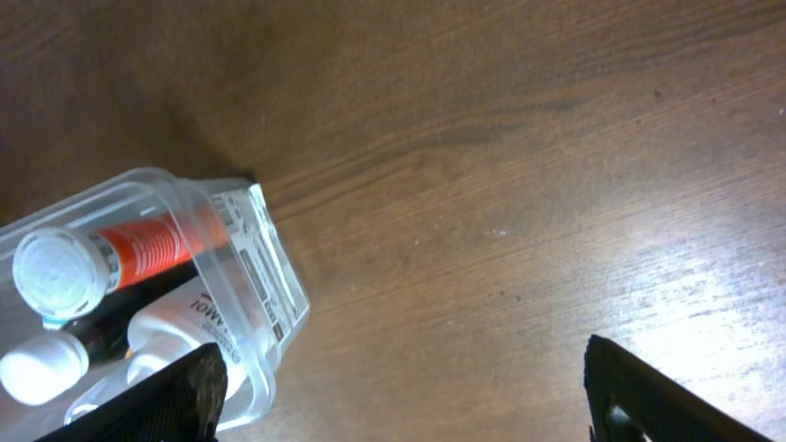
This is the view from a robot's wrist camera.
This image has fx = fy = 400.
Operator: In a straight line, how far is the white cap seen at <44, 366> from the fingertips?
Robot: around 0.190 m
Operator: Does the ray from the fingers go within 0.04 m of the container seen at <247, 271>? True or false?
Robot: false
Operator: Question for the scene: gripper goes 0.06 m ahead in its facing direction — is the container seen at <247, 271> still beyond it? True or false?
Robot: true
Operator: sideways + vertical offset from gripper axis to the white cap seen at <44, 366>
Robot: 0.163 m to the left / 0.069 m down
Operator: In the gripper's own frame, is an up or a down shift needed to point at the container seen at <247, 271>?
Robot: down
